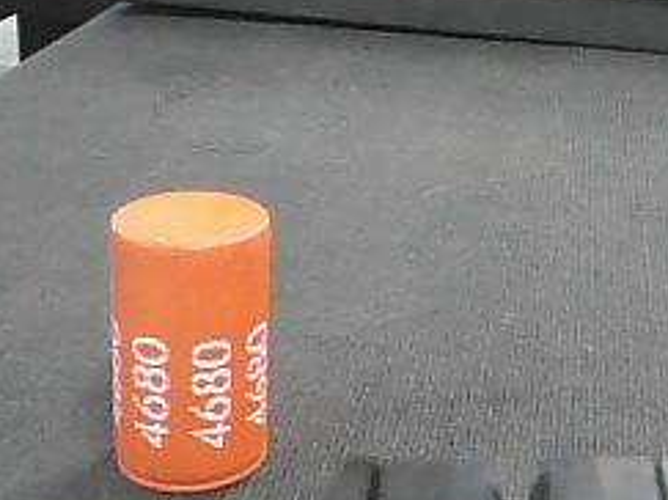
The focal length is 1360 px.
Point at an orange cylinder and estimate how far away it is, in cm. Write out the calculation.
Position in the image: (188, 248)
Edge pixels: (191, 190), (191, 490)
Apparent span = 490 - 190 = 300 px
Physical span ~ 8.6 cm
Depth = focal length * physical span / apparent span = 1360 * 8.6 / 300 = 39.0 cm
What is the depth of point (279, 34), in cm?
89.2
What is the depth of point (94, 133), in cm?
69.4
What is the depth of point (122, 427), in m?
0.40
